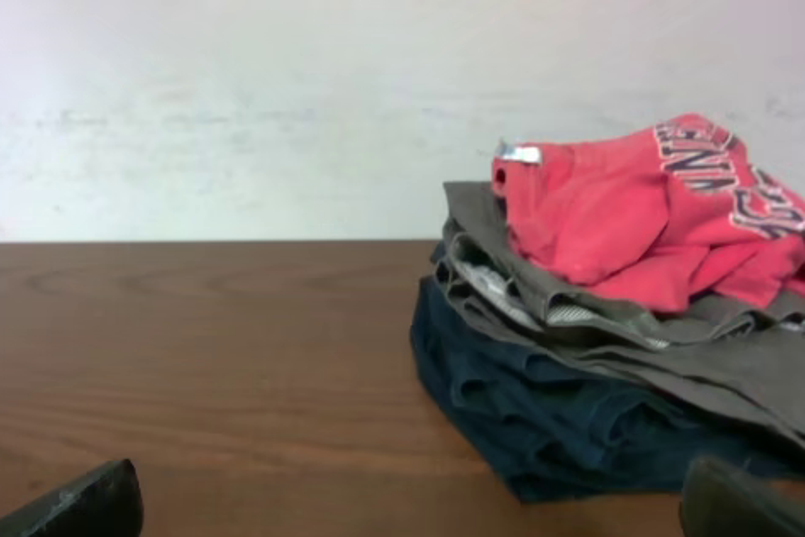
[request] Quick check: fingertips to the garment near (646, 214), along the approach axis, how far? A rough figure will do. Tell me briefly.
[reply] It's 23 cm.
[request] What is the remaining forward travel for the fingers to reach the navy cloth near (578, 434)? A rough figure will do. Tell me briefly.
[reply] Around 17 cm forward.
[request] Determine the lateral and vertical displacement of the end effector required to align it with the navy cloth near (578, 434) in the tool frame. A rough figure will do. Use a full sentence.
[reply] The gripper should go 9 cm to the right and 12 cm down.
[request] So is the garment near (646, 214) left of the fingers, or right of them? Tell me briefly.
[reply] Right, judging by the image.
